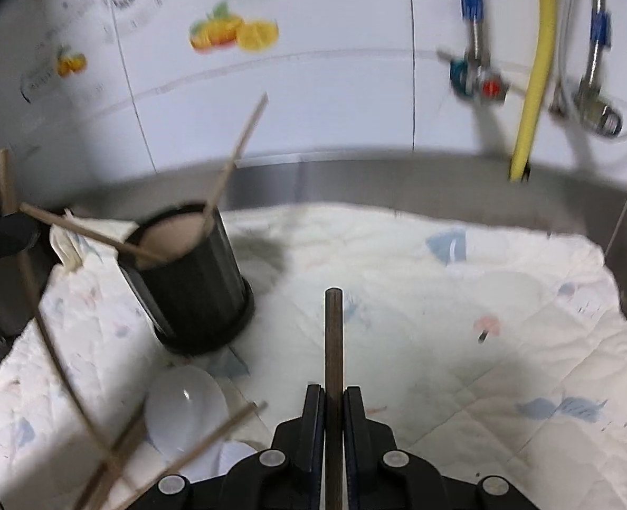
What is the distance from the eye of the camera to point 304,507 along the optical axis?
0.189 feet

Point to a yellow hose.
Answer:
(538,59)

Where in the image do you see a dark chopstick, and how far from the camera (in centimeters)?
(334,345), 11.7 centimeters

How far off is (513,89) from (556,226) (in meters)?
0.18

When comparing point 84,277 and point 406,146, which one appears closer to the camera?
point 406,146

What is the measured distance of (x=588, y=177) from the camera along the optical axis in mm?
283

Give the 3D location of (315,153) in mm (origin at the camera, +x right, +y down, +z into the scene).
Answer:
(2, -112, 343)

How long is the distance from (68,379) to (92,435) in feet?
0.32

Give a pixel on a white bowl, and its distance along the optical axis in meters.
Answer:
[185,410], 0.227 meters

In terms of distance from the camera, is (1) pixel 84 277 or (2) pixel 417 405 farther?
(1) pixel 84 277

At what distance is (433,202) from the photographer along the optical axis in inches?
13.65

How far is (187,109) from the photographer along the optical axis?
1.125 ft

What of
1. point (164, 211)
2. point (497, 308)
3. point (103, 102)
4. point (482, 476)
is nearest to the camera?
point (482, 476)

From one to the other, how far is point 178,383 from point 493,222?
0.38 meters

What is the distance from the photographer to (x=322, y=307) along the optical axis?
0.32 m

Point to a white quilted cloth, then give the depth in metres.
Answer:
(462,345), 0.257 metres

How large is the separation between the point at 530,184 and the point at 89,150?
0.59 meters

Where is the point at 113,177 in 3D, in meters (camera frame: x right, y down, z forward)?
(-0.298, -0.127, 0.413)

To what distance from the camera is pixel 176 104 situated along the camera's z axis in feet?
1.11

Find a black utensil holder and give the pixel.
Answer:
[190, 288]

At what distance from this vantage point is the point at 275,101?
1.079 ft

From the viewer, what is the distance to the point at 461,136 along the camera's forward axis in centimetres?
31.7
